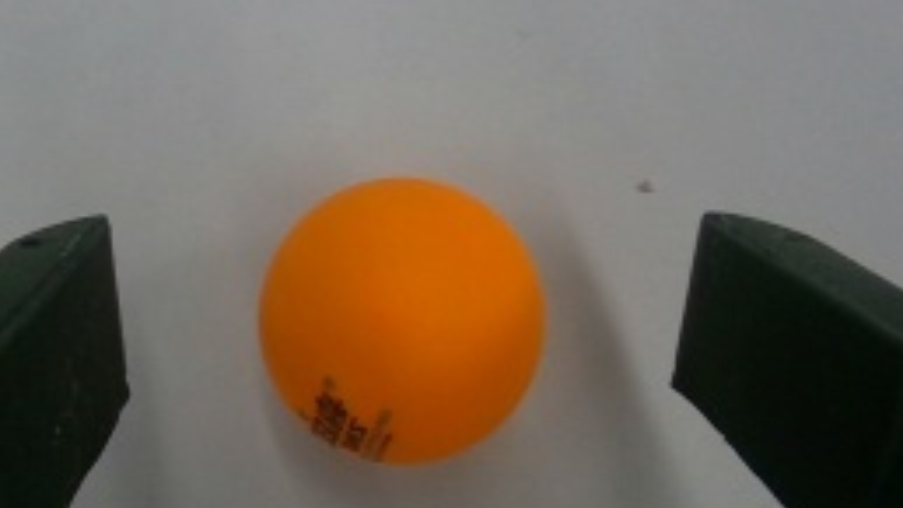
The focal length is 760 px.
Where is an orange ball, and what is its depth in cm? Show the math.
Location: (404, 320)
Endpoints: (260, 322), (544, 322)
Size in the image = 544 − 260 = 284 px
Actual size ≈ 3.7 cm
Depth = focal length × actual size / size in the image = 760 × 3.7 / 284 = 9.9 cm
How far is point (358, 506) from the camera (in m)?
0.126
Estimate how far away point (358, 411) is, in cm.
9.5
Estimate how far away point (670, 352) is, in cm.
12.7
